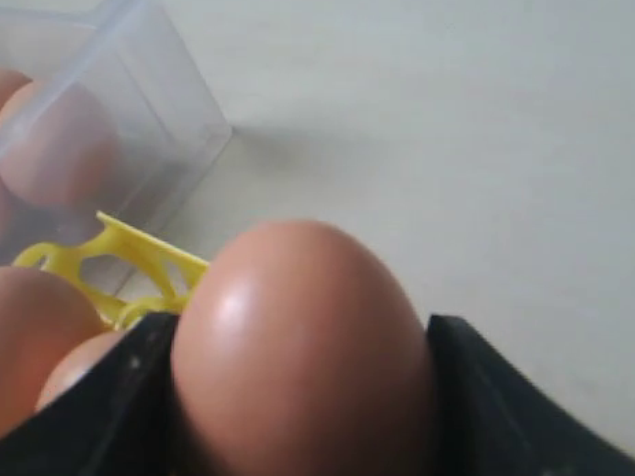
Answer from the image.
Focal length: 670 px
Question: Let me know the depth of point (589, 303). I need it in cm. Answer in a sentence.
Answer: The camera is separated from point (589, 303) by 20 centimetres.

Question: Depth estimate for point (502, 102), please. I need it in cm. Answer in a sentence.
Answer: Seen from the camera, point (502, 102) lies at a depth of 25 centimetres.

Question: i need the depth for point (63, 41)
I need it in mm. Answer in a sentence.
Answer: From the viewpoint of this photo, point (63, 41) is 253 millimetres away.

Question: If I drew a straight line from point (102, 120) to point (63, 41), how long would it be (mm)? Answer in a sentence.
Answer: From point (102, 120) to point (63, 41) it is 46 millimetres.

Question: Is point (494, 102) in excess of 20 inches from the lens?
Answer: no

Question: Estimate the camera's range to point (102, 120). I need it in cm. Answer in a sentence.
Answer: Along the camera's viewing axis, point (102, 120) is 23 centimetres out.

